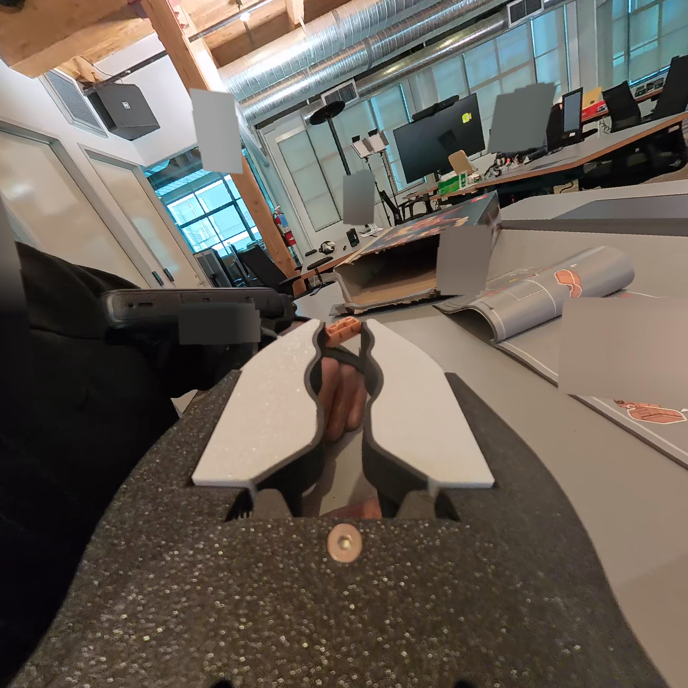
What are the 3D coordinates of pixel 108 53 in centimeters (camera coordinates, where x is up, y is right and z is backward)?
(312.3, -253.7, -310.4)

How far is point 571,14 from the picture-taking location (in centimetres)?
474.8

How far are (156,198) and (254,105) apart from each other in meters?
1.969

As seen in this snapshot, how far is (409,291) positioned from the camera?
1.650 ft

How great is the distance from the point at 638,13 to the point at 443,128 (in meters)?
3.673

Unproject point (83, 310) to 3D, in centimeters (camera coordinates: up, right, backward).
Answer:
(2.9, -22.7, -25.2)

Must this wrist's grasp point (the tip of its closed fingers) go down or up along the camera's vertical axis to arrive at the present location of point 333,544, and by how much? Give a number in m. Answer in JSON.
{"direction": "down", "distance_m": 0.045}

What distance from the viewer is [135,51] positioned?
124.48 inches

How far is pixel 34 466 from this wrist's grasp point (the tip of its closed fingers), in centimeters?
21.4

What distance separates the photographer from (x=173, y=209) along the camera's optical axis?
15.515ft

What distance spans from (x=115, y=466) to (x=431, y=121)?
18.727 ft

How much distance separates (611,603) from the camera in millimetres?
47

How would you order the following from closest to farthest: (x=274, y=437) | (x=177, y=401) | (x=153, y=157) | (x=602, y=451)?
(x=274, y=437), (x=602, y=451), (x=177, y=401), (x=153, y=157)

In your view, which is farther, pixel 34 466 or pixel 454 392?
pixel 34 466

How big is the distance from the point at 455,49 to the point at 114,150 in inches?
214.24

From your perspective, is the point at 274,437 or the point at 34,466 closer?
the point at 274,437

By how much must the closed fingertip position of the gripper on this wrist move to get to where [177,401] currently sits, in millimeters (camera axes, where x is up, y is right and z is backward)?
(-82, -211, -223)

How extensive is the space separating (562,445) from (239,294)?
22.8 centimetres

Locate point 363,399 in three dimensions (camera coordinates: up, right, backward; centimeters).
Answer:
(-4.9, 1.8, -25.6)

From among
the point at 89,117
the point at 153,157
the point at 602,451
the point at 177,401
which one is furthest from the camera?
the point at 153,157

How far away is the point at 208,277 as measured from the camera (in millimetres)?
1845

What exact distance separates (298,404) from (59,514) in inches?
8.49

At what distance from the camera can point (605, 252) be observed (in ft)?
0.856

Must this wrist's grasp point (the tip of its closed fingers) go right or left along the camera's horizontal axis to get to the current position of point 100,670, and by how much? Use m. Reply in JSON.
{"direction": "left", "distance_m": 0.031}

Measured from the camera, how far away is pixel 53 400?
7.98 inches

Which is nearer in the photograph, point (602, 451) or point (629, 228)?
point (602, 451)

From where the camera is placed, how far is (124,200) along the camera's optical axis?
3101 millimetres
